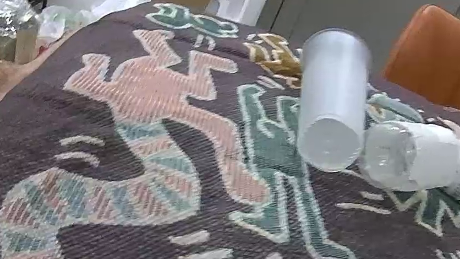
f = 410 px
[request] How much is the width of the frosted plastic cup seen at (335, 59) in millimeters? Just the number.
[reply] 58
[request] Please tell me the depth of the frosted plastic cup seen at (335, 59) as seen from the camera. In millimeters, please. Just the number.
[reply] 391
